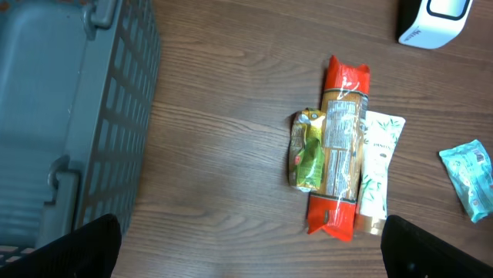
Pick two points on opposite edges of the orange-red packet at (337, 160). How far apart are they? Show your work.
Physical size ≈ 28.1 cm
Endpoints: (329, 233), (349, 66)
Size in the image = √((349 − 329)² + (233 − 66)²) = 168 px
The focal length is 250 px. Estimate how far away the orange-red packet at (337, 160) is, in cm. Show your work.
Distance from the camera = focal length × physical size ÷ size in the image = 250 × 28.1 ÷ 168 = 41.8 cm
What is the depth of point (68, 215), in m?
0.149
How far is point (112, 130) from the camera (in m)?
0.219
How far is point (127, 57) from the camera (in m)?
0.229
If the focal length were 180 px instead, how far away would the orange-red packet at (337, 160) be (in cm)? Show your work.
Distance from the camera = focal length × physical size ÷ size in the image = 180 × 28.1 ÷ 168 = 30.1 cm
